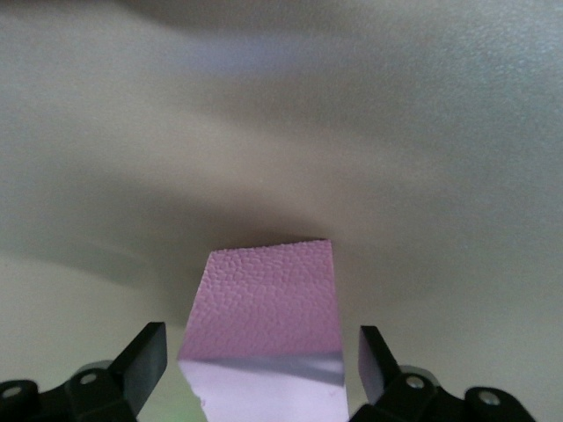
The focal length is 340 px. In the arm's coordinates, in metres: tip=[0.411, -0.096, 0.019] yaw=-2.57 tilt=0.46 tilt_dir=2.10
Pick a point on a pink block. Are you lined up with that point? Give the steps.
Pink block: at (265, 302)
Going straight down, the gripper lands at: (262, 343)
Offset right in the image ≈ 0.003 m
Offset up in the image ≈ 0.038 m
Image right, in the arm's axes = (cos(yaw), sin(yaw)) = (cos(-2.57), sin(-2.57)) = (-0.841, -0.541)
Image up, in the arm's axes = (-sin(yaw), cos(yaw)) = (0.541, -0.841)
Move = offset right * image right + offset up * image up = 0.003 * (-0.841, -0.541) + 0.038 * (0.541, -0.841) = (0.018, -0.034) m
New position = tip + move = (0.411, -0.096) + (0.018, -0.034) = (0.429, -0.130) m
Distance to move = sqrt(0.018^2 + (-0.034)^2) = 0.038 m
Lined up (within 0.02 m)? 0.038 >= 0.02, so no
